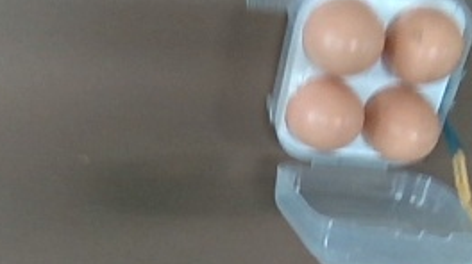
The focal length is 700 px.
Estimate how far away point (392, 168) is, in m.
0.421
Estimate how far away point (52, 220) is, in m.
0.456
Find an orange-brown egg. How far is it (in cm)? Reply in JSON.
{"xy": [422, 40], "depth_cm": 36.5}
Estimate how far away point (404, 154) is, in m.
0.398
